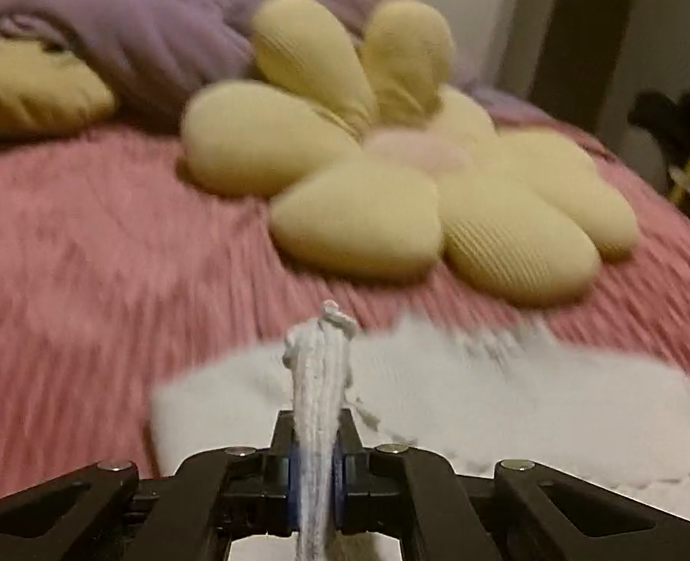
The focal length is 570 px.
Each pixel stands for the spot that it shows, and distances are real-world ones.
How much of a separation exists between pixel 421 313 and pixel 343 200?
114 mm

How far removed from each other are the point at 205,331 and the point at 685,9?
296.5cm

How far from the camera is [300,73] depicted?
23.90 inches

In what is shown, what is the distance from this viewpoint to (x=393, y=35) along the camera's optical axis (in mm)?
672

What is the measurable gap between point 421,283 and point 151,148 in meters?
0.353

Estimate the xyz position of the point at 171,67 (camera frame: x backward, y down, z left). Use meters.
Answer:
(-0.638, -0.257, 0.205)

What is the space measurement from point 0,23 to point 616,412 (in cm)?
91.3

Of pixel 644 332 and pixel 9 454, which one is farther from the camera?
pixel 644 332

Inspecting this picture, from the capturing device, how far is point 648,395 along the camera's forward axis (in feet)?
1.307

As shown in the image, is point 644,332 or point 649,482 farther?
point 644,332

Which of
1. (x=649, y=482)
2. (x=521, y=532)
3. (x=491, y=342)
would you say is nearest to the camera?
(x=521, y=532)

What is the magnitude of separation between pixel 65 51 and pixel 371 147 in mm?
413

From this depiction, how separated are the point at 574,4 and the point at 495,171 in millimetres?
3455

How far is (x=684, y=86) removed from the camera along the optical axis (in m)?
2.338

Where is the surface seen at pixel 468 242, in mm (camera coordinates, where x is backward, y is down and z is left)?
(-502, -34, -110)

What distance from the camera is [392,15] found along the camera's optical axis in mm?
670

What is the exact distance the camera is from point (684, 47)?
2.319 metres

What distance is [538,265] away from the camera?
48.8 centimetres

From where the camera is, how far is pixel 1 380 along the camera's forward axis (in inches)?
12.23

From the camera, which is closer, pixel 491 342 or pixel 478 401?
pixel 478 401

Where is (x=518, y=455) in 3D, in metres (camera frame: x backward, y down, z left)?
(-0.334, 0.108, -0.108)

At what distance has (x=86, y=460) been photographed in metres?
0.285

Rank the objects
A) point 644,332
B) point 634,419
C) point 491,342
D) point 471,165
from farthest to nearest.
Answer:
point 471,165 > point 644,332 > point 491,342 > point 634,419
